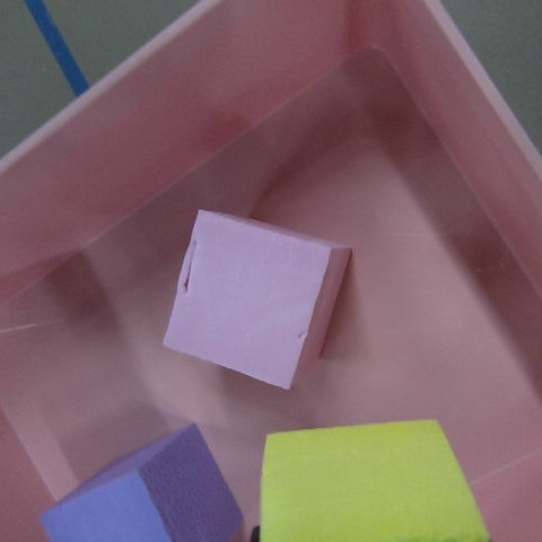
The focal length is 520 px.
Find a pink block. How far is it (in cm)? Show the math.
Pixel: (260, 282)
Edges: (232, 368), (275, 227)
Size in pixels = √((275 - 232)² + (368 - 227)²) = 147 px
Real size ≈ 6.4 cm
Distance = focal length × real size / size in pixels = 520 × 6.4 / 147 = 22.6 cm
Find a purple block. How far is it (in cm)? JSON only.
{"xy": [164, 494], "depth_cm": 24.5}
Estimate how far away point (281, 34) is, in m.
0.219
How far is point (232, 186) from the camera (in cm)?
28.4
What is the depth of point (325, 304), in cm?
24.7
